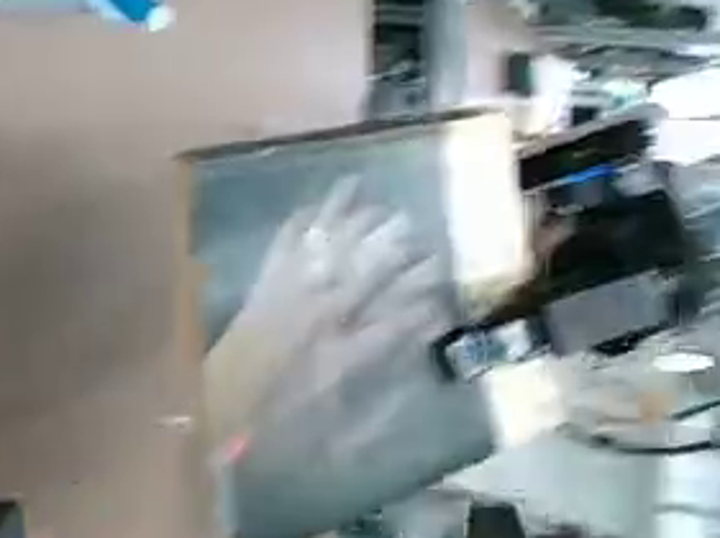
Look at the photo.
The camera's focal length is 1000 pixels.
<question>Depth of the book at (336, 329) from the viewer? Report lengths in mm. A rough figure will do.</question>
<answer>approximately 443mm</answer>
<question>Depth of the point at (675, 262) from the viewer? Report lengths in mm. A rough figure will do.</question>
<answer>approximately 477mm</answer>
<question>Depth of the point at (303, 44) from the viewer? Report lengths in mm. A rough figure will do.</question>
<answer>approximately 1053mm</answer>
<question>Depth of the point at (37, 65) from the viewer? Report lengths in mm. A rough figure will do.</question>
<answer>approximately 600mm</answer>
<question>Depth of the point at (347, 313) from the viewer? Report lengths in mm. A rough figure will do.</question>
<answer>approximately 445mm</answer>
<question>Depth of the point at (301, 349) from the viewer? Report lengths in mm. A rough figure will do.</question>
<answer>approximately 435mm</answer>
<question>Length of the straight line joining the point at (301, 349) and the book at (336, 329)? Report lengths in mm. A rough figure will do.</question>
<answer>approximately 19mm</answer>
